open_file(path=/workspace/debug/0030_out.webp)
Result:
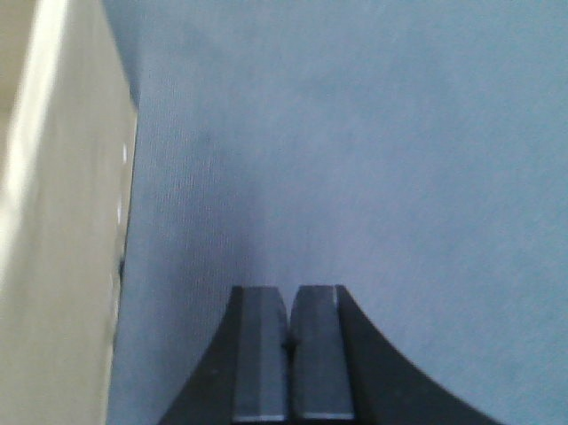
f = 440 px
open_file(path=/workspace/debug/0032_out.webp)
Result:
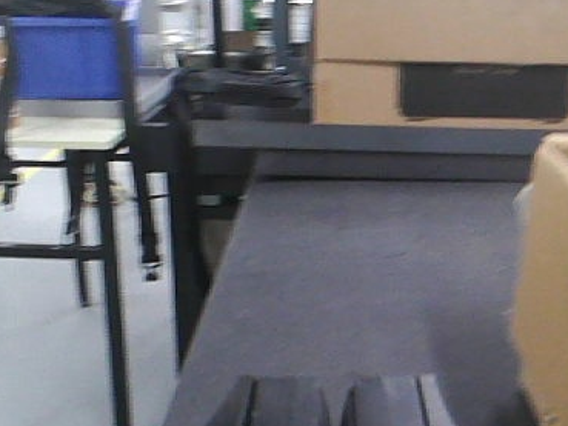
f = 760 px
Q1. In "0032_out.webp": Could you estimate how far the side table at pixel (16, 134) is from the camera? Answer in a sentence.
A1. The picture puts the side table at pixel (16, 134) at a depth of 155.5 cm.

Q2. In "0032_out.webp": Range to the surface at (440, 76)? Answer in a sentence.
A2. The range from the camera to the surface at (440, 76) is 106.3 cm.

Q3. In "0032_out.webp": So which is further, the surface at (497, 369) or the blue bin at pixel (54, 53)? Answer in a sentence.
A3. Ranking the surface at (497, 369) and the blue bin at pixel (54, 53) by depth, the farther comes out as the blue bin at pixel (54, 53).

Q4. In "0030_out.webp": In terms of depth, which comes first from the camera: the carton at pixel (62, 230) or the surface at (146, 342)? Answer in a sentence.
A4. Of the carton at pixel (62, 230) and the surface at (146, 342), the camera is closer to the carton at pixel (62, 230).

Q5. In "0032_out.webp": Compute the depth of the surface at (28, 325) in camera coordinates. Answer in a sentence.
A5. The surface at (28, 325) is at a depth of 243.2 cm.

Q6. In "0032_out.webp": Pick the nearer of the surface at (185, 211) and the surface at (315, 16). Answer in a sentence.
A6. Between the surface at (185, 211) and the surface at (315, 16), the one closer to the camera is the surface at (315, 16).

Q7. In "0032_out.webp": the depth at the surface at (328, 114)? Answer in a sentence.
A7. Relative to the camera, the surface at (328, 114) sits at a depth of 107.1 cm.

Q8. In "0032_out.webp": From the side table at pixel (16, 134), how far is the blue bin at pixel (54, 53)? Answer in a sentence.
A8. The Euclidean distance from the side table at pixel (16, 134) to the blue bin at pixel (54, 53) measures 19.4 cm.

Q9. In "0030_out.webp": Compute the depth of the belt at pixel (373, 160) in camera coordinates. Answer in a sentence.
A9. The distance between the lens and the belt at pixel (373, 160) is 42.6 cm.

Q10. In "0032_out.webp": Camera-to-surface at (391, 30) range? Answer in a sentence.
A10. Along the camera's viewing axis, the surface at (391, 30) is 103.7 cm out.

